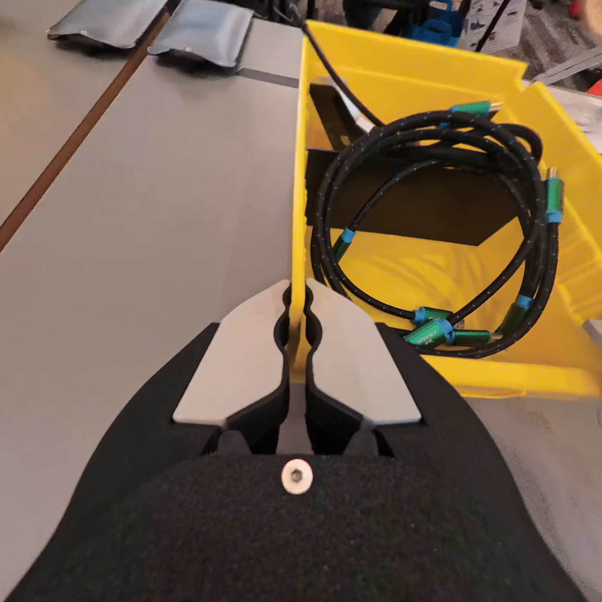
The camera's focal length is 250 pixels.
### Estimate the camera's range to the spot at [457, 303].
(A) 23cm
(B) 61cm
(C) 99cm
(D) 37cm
(A)

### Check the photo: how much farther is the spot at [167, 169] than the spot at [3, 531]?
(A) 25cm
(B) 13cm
(B)

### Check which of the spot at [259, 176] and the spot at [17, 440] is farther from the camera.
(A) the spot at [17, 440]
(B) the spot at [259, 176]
(B)

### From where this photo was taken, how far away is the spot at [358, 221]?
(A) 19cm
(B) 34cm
(A)

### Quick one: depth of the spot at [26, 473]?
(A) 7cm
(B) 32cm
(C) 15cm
(C)

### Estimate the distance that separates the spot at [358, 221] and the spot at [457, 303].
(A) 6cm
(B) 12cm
(B)

